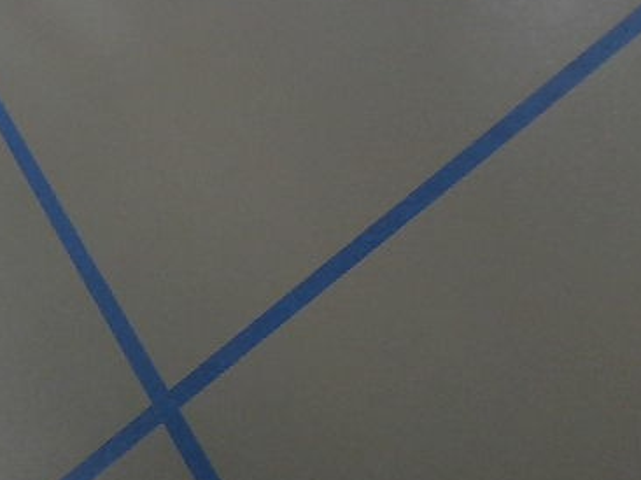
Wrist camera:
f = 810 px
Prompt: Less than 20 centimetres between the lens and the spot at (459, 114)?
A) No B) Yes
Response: A

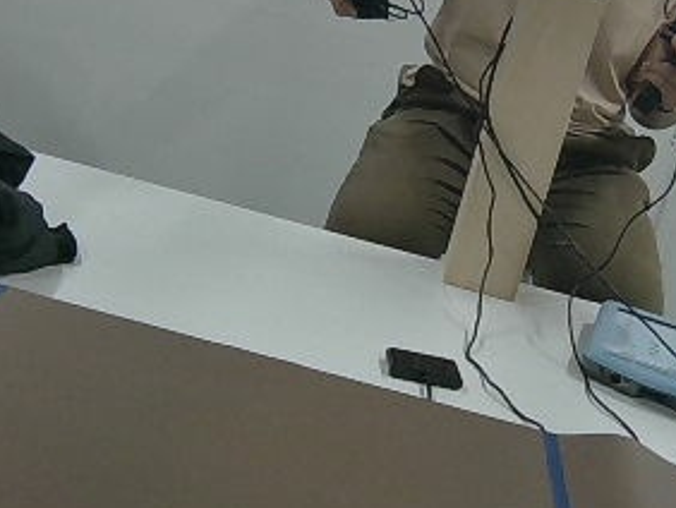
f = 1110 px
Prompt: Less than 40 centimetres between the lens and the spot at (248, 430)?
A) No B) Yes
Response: A

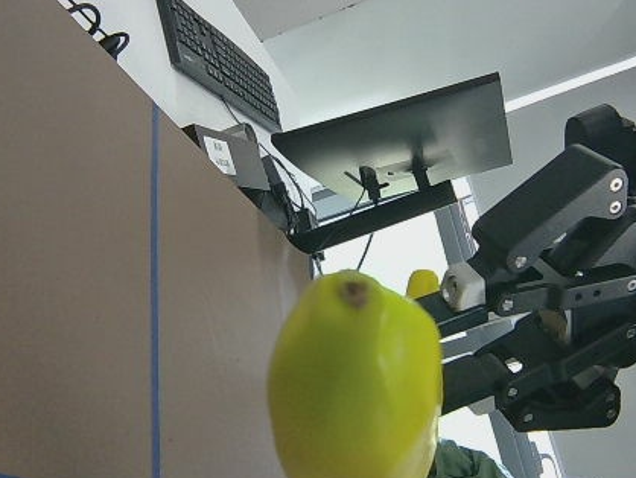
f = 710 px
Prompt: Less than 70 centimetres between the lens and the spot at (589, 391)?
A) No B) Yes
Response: B

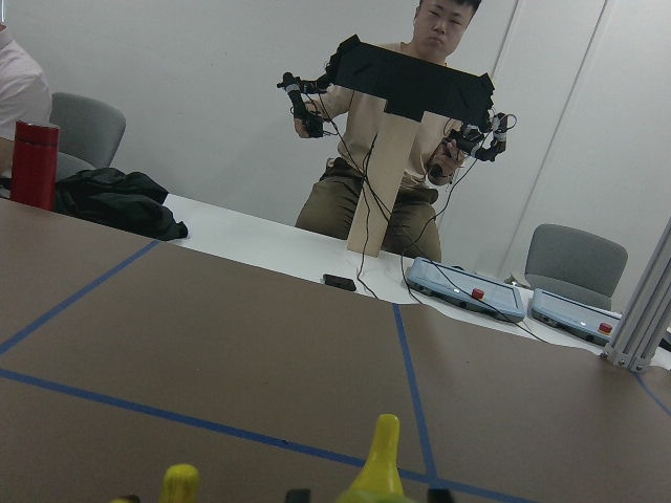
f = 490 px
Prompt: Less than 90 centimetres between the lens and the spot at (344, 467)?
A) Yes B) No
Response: A

